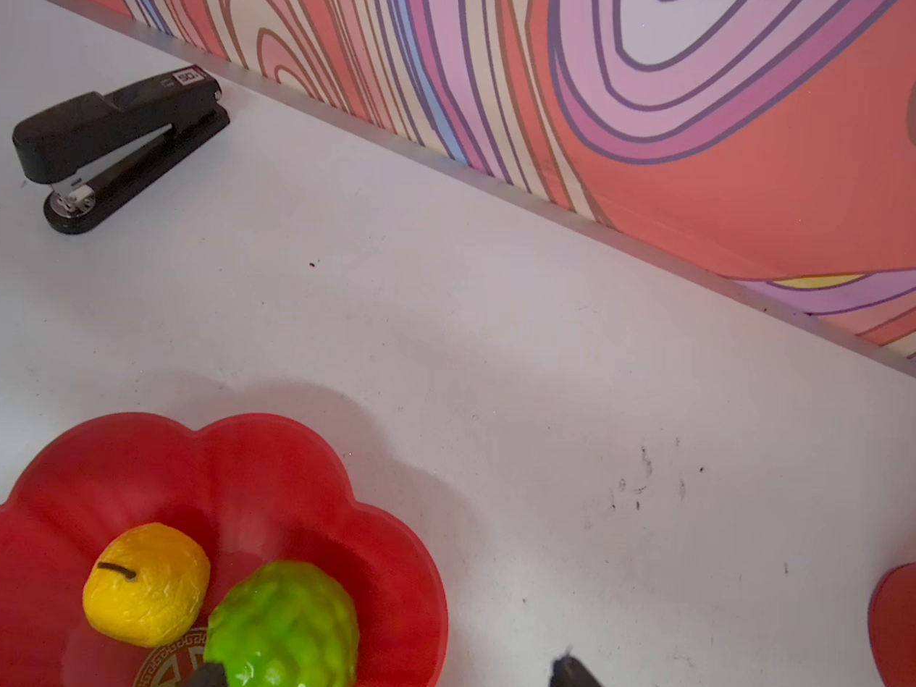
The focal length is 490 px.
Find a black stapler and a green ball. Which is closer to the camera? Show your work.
Black stapler: pixel (96, 146), depth ≈ 31.5 cm
Green ball: pixel (284, 629), depth ≈ 19.9 cm
Comparison: 19.9 < 31.5
Closer to the camera: green ball
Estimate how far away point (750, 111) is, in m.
0.317
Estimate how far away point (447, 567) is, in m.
0.283
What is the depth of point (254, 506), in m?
0.266
